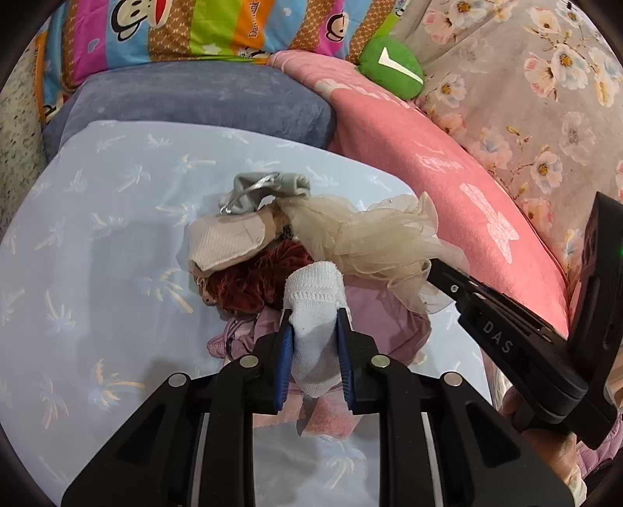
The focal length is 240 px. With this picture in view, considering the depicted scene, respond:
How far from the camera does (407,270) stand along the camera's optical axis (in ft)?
0.50

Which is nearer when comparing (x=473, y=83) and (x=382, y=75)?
(x=473, y=83)

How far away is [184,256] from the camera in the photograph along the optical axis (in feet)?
0.64

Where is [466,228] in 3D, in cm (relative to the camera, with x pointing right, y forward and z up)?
(30.8, 42.2, 5.4)

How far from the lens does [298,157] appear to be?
1.145ft

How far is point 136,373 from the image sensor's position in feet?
0.41

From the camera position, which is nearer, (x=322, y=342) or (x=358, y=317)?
(x=322, y=342)

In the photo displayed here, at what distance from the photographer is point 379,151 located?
0.53m

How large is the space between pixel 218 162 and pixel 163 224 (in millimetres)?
120

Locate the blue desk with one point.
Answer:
[97, 254]

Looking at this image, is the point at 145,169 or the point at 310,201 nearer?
the point at 310,201

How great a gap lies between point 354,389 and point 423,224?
0.377 ft

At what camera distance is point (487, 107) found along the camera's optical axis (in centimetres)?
70.3

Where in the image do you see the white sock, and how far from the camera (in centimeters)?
[315,312], 10.8 centimeters

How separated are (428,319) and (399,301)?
0.102ft

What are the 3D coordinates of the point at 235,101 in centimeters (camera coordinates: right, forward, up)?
(-18.3, 43.6, 34.4)

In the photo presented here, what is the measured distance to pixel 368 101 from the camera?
0.58m

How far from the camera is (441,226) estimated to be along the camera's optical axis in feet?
1.51

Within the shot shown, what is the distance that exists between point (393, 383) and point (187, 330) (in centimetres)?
16.1
